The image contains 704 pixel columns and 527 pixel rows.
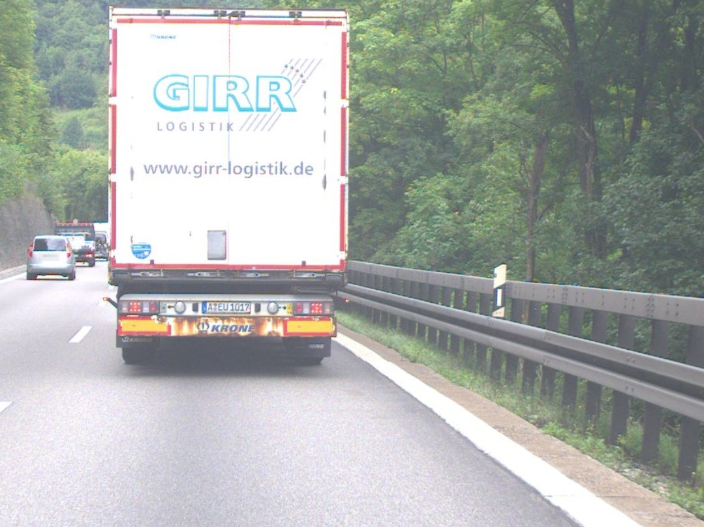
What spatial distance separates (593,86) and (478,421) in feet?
85.1

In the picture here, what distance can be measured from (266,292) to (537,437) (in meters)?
9.75

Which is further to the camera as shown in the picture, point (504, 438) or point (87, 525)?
point (504, 438)

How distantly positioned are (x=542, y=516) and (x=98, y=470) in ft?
11.0

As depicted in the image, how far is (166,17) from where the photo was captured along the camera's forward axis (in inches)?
903

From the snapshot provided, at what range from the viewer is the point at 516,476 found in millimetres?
14183

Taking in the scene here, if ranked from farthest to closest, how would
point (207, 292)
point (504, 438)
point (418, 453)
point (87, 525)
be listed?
point (207, 292) > point (504, 438) > point (418, 453) > point (87, 525)

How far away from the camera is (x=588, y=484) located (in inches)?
543

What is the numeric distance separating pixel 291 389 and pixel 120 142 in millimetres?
3253

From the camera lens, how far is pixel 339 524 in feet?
38.7

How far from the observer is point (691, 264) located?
1239 inches

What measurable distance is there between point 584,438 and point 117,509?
5.85 metres

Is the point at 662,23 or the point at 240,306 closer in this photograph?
the point at 240,306

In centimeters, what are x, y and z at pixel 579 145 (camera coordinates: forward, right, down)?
(4785, 485, -249)

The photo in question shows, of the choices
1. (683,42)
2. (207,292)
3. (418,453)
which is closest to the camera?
(418,453)

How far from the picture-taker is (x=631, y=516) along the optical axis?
39.8 feet

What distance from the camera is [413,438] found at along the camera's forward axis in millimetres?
16923

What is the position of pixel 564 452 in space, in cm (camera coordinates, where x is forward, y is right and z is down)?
(1602, 152, 134)

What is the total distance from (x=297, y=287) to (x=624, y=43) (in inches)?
836

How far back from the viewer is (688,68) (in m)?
49.1

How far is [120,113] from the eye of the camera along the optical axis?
2291 cm

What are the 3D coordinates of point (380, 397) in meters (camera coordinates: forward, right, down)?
(20.99, 0.26, 1.26)

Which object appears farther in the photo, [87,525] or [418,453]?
[418,453]
